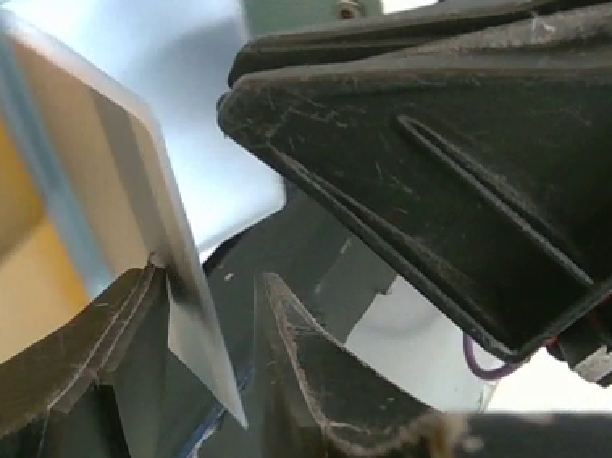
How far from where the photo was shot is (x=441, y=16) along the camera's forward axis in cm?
15.5

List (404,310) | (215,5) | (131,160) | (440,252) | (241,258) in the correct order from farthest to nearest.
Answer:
(404,310) > (241,258) > (215,5) > (440,252) > (131,160)

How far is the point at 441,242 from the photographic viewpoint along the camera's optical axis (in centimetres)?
15.2

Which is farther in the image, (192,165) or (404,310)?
(404,310)

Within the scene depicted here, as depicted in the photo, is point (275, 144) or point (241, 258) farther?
point (241, 258)

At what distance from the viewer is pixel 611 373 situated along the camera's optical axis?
0.501ft

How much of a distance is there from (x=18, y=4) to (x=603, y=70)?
118 mm

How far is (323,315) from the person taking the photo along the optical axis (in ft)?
1.147

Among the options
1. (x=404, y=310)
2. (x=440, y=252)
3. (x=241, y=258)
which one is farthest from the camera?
(x=404, y=310)

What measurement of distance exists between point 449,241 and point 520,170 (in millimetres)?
21

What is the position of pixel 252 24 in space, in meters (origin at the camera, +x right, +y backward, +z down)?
(-0.017, -0.215, -0.064)

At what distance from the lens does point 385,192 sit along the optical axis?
148 millimetres

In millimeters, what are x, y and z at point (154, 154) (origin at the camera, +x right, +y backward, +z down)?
(-26, -117, -13)

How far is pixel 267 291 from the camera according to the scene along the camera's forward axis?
126mm

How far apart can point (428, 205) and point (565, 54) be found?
0.038 metres

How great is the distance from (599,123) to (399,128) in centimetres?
3.6

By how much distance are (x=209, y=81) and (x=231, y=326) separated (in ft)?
0.371

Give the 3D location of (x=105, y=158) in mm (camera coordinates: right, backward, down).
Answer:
(-41, -138, -14)

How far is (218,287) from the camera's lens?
0.260 meters

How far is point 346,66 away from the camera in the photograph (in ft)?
0.458

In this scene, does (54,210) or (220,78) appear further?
(220,78)

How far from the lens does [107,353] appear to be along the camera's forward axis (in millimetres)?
93
